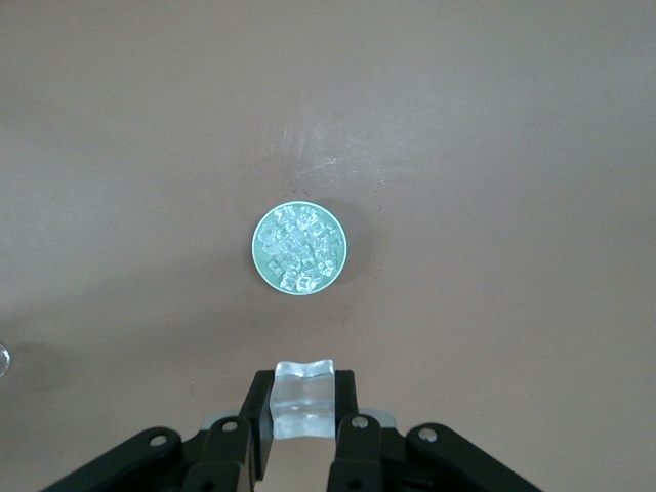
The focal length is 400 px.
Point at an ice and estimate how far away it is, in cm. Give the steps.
Location: (301, 404)
Endpoints: (302, 364), (302, 436)
Span in the image = 436 - 364 = 72 px
Physical span ≈ 2.5 cm
Distance from the camera = focal length × physical span / span in the image = 400 × 2.5 / 72 = 13.9 cm
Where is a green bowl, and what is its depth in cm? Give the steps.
Location: (262, 258)
Endpoints: (252, 248), (346, 248)
Span in the image = 346 - 252 = 94 px
Physical span ≈ 13.4 cm
Distance from the camera = focal length × physical span / span in the image = 400 × 13.4 / 94 = 57.0 cm
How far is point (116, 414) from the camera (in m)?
0.658
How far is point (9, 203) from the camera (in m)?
0.604
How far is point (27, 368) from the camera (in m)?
0.645
